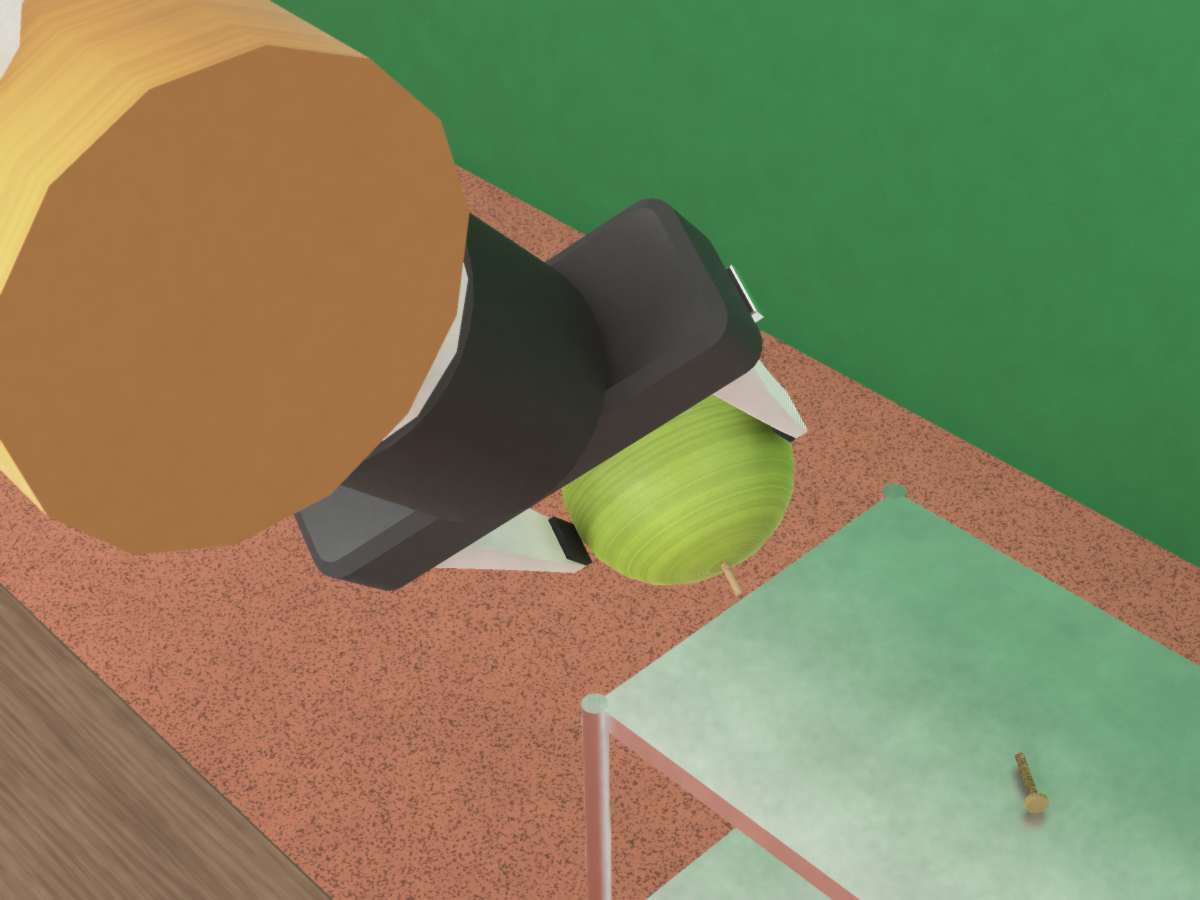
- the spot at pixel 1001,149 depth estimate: 2.37 metres
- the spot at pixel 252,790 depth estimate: 2.17 metres
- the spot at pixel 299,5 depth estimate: 3.40 metres
